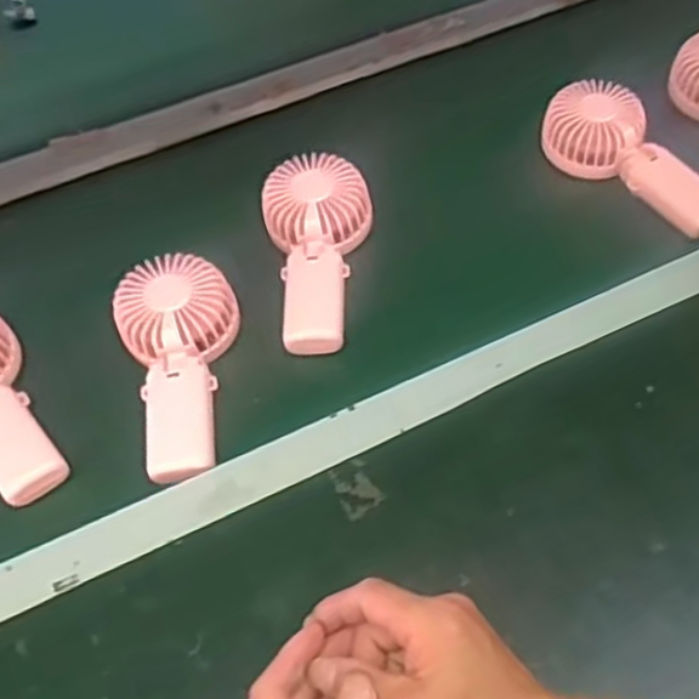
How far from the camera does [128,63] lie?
997 millimetres

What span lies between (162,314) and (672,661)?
422 mm

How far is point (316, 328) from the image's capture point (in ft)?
2.084

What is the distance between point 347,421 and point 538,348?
14.7 centimetres

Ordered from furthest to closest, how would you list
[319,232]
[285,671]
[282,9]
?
[282,9], [319,232], [285,671]

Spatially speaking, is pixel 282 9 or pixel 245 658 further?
pixel 282 9

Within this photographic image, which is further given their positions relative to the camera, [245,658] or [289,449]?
[289,449]

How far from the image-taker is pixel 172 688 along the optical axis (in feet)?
1.545

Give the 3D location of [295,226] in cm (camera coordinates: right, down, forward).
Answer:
(-4.1, -9.6, 68.6)

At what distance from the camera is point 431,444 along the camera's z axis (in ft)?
1.807

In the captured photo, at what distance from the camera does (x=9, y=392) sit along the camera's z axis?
619 mm

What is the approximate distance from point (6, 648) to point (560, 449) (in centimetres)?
36.5

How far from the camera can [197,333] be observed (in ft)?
2.072

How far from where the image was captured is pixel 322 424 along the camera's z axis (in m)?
0.580

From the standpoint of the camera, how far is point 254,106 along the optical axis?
0.819m

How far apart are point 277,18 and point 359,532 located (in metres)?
0.709

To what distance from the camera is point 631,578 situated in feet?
1.550

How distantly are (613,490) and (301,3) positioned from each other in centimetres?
74.1

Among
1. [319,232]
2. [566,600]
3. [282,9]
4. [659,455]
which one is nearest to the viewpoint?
[566,600]

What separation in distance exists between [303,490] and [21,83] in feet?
2.149

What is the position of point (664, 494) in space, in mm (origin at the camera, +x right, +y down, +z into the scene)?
(204, 94, 506)

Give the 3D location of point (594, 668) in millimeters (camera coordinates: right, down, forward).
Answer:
(140, 182, 442)
